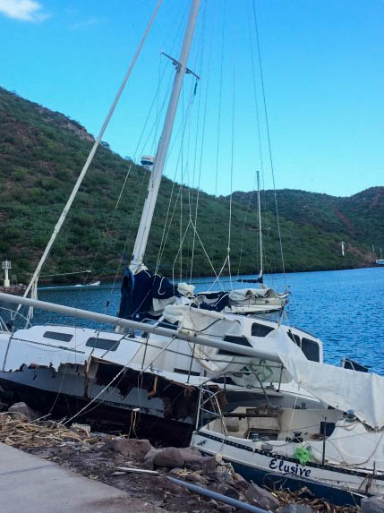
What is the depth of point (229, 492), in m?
7.141
